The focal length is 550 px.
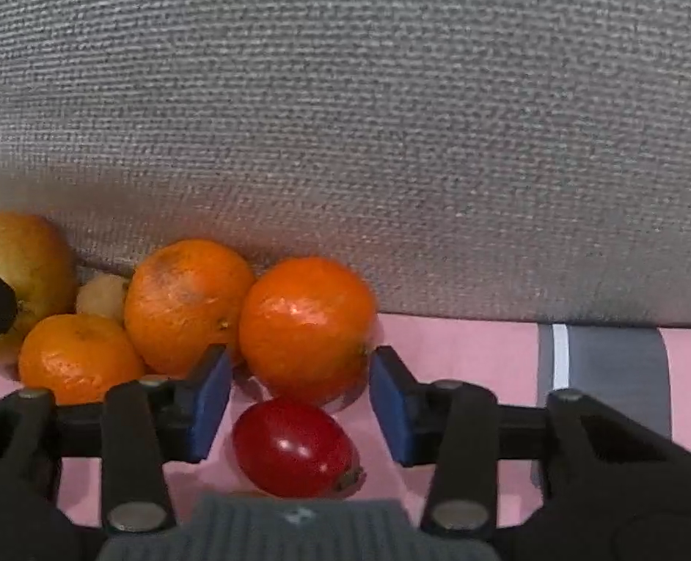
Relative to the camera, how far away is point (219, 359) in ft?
0.393

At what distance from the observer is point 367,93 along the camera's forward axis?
0.393 ft

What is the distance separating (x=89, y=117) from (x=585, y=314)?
0.532 ft

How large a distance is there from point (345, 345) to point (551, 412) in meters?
0.056

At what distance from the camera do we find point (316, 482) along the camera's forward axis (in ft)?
0.392

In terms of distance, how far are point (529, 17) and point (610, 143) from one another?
1.42 inches

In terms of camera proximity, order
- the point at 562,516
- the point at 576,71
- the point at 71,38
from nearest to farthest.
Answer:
1. the point at 562,516
2. the point at 576,71
3. the point at 71,38

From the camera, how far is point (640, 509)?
5.9 centimetres

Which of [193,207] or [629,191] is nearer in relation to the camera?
[629,191]

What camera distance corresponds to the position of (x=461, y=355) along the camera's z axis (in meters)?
0.167

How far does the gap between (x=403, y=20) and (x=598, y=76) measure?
43 mm

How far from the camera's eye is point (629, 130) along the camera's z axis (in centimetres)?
11.0

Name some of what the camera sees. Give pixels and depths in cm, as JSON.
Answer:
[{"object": "red cherry tomato", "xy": [295, 449], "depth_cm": 12.0}, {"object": "small beige fruit", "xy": [102, 296], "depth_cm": 18.6}, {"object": "yellow-green fruit", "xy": [15, 262], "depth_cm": 16.1}]

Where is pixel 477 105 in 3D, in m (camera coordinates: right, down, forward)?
(0.030, -0.038, 0.115)

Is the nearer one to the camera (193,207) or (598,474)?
(598,474)

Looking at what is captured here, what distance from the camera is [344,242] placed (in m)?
0.161

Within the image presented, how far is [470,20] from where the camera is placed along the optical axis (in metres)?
0.101

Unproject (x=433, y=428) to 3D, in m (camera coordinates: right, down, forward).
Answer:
(0.016, 0.027, 0.098)
